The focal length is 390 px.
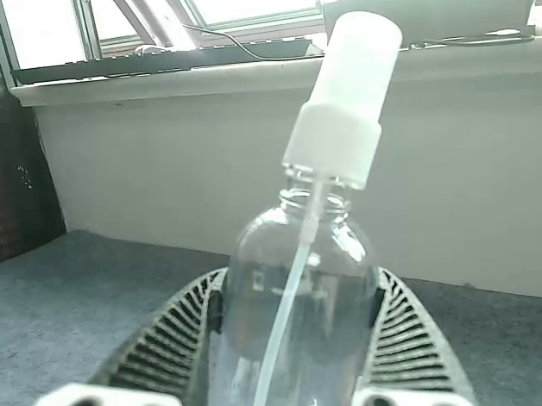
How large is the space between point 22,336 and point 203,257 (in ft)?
0.787

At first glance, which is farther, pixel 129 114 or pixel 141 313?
pixel 129 114

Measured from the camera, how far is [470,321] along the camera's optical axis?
0.387 meters

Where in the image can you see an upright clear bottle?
(294, 349)

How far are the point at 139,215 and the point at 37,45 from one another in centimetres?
31.4

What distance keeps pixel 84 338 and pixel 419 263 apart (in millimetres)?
392

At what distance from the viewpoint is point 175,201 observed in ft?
1.989

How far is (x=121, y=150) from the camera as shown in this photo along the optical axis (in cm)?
62.1

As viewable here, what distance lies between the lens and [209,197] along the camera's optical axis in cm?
57.4

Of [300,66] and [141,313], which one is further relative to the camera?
[141,313]

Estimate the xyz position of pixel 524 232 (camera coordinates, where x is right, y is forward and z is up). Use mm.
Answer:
(264, 399, -31)

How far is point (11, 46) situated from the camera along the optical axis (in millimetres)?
610

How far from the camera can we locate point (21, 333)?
45.8cm

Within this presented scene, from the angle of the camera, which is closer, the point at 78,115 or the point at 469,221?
the point at 469,221

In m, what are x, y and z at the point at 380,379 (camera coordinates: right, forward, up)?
(0.024, 0.084, -0.038)

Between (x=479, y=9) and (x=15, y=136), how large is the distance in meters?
0.682

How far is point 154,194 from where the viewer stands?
62.1 cm

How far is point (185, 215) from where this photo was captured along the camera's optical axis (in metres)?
0.607
